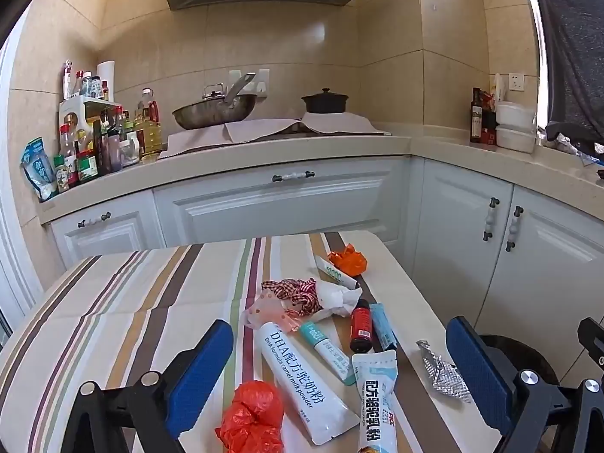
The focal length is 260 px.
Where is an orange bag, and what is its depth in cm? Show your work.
Position in the image: (350, 261)
Edge pixels: (340, 252), (362, 272)
Apparent size = √((362 - 340)² + (272 - 252)²) = 30 px
True size ≈ 4.4 cm
Depth = focal length × true size / apparent size = 260 × 4.4 / 30 = 38.1 cm
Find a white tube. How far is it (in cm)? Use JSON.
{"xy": [326, 417], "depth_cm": 18.4}
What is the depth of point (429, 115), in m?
0.87
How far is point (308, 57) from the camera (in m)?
1.02
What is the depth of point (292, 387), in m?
0.20
